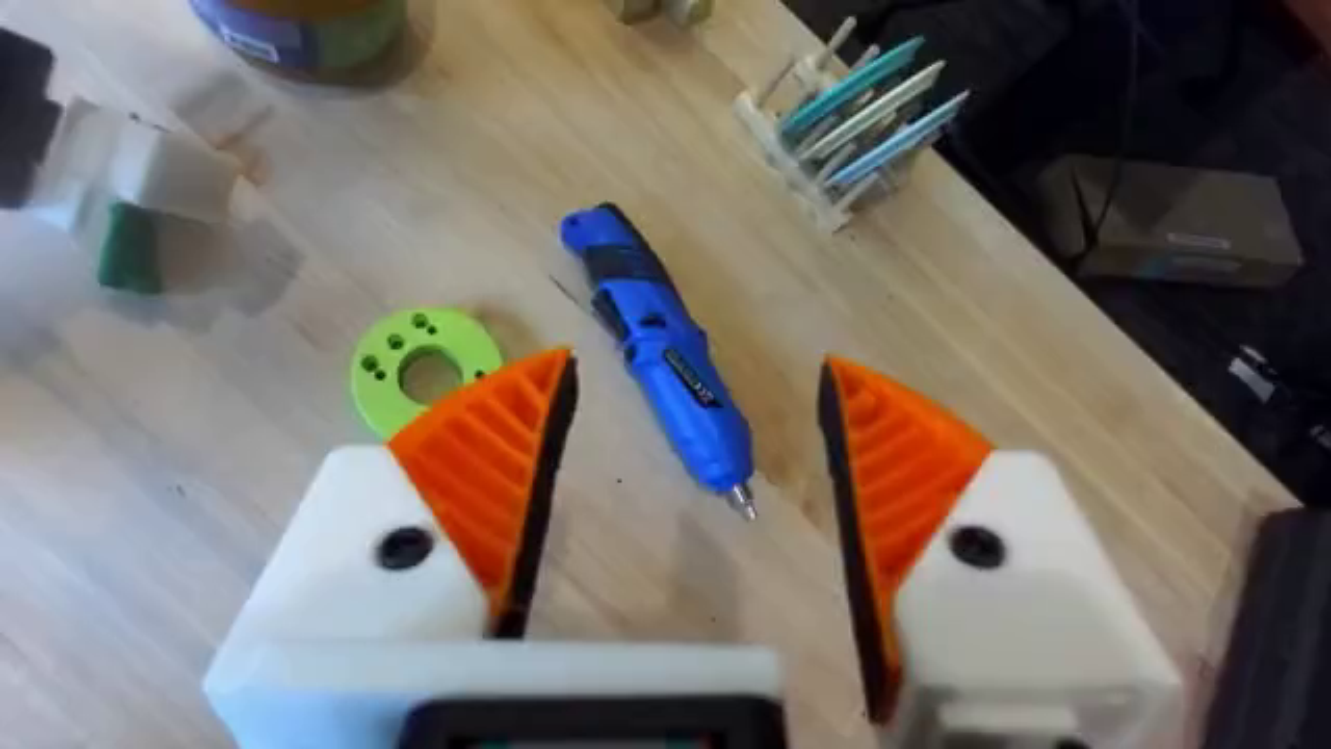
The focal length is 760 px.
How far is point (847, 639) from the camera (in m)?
0.501
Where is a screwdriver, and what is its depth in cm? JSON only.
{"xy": [662, 375], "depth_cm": 46.9}
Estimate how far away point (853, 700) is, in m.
0.491
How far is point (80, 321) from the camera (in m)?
0.426
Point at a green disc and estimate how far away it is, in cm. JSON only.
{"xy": [421, 369], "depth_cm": 47.0}
